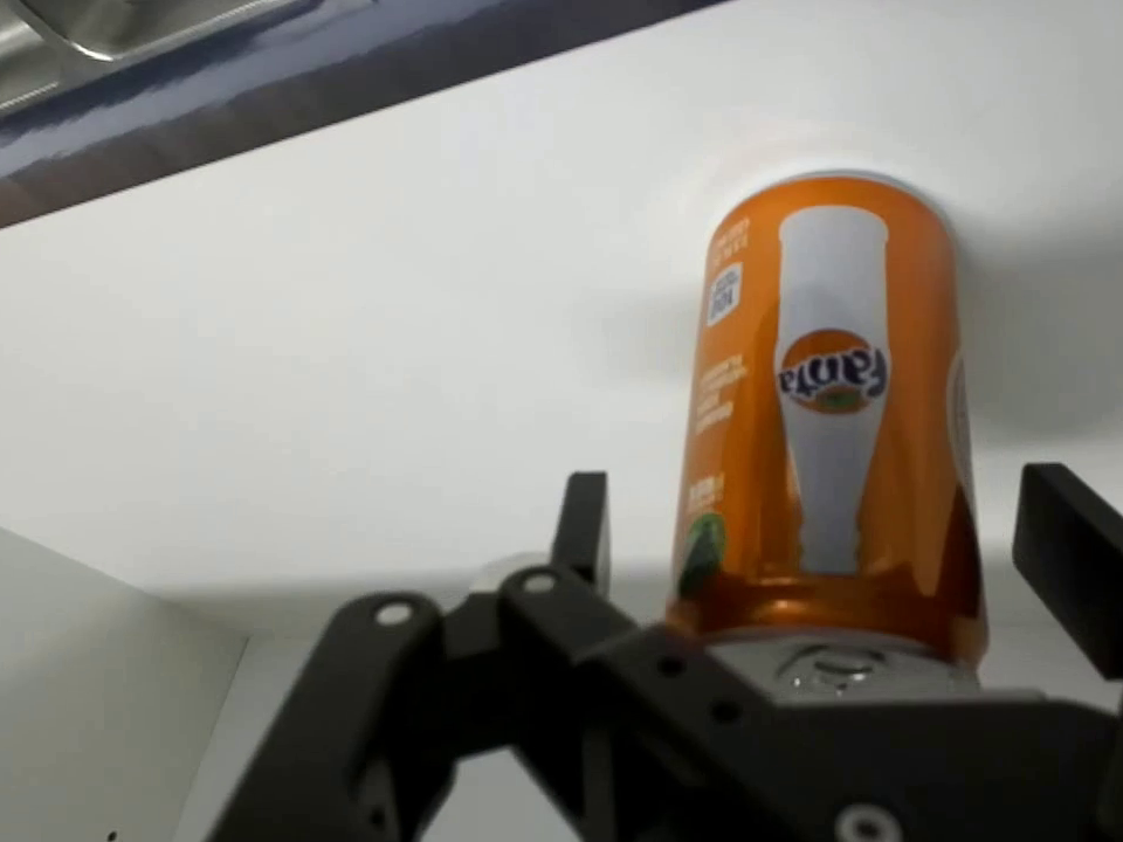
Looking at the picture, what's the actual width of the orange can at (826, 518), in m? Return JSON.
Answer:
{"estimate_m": 0.054}
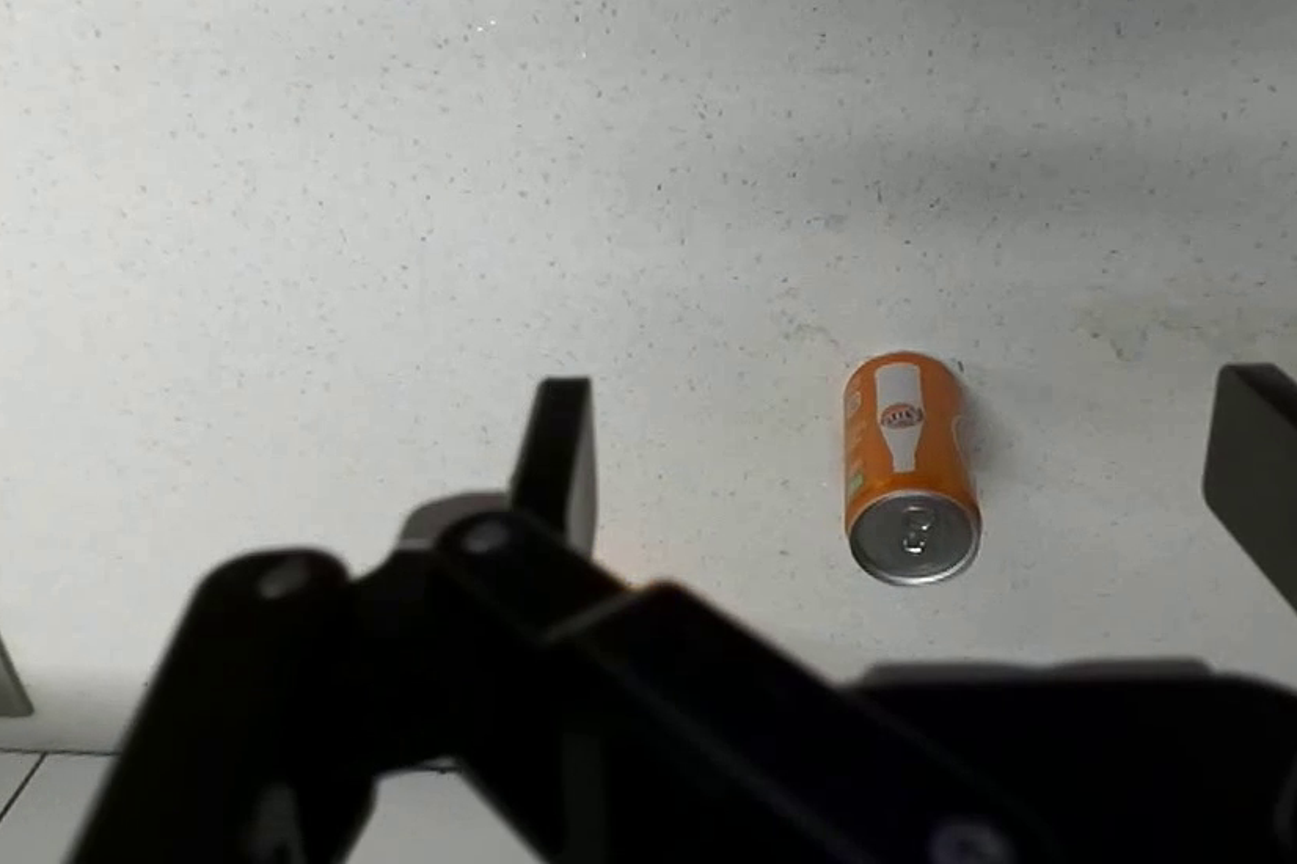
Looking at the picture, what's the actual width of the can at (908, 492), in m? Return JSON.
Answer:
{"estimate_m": 0.049}
